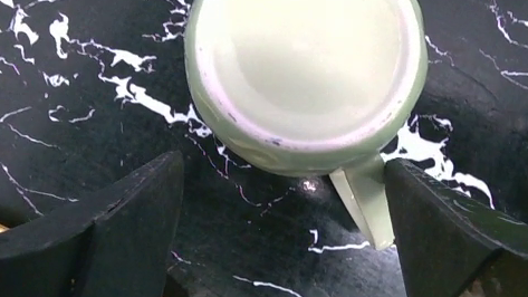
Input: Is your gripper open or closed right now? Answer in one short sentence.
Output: My gripper is open.
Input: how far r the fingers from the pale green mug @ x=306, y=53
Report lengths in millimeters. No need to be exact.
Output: Roughly 40 millimetres.
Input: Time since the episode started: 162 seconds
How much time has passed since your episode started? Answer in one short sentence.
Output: 162 seconds have passed since the episode started.
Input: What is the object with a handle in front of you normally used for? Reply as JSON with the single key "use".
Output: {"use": "holding drinks"}
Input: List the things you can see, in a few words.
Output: Pale green mug, black marbled surface, gripper fingers
